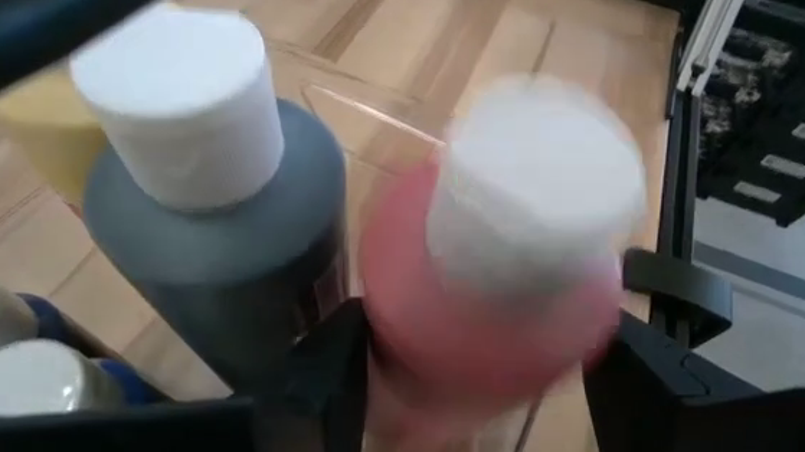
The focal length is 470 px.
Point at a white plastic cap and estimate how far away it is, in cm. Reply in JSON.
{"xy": [172, 74], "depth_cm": 6.8}
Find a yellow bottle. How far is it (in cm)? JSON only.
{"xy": [38, 111], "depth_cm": 9.5}
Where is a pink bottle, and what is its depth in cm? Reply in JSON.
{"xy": [498, 229], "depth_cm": 5.7}
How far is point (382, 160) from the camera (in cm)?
28.3
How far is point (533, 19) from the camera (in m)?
0.384
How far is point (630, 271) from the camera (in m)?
0.251
